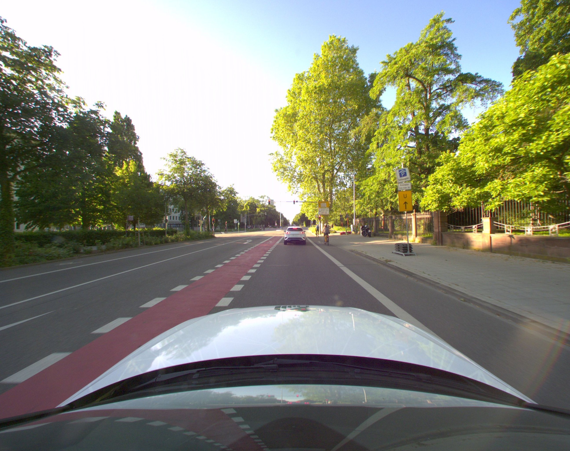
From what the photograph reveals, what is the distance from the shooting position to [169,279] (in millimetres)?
6350

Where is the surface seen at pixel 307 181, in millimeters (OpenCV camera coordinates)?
(3227, -7342, 37297)

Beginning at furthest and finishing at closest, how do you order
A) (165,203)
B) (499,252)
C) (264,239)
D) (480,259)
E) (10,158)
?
(165,203) > (264,239) > (10,158) > (499,252) > (480,259)

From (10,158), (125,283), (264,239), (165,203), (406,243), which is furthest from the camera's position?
(165,203)

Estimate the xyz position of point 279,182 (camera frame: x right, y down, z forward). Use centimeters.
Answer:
(-161, -673, 3518)

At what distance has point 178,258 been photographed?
34.9 ft

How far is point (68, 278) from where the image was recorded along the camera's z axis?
6974 millimetres

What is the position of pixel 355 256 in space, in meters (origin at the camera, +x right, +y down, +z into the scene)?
(3.26, 1.56, 10.48)

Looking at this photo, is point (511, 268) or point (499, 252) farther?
point (499, 252)

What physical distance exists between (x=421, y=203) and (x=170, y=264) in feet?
40.6

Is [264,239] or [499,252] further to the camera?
[264,239]

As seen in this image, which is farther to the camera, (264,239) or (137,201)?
(264,239)

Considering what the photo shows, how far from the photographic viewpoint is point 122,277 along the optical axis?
6.66 meters

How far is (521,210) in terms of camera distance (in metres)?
10.4

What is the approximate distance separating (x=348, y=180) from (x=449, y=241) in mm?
25332

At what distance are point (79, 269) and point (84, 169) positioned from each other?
661cm

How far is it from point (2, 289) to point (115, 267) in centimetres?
300

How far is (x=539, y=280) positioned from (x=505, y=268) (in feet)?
4.27

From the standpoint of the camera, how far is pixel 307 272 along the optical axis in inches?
273

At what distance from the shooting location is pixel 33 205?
19.7m

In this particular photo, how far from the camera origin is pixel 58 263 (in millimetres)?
10884

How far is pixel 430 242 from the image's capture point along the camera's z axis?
42.8 ft

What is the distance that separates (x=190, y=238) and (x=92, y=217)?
943 centimetres
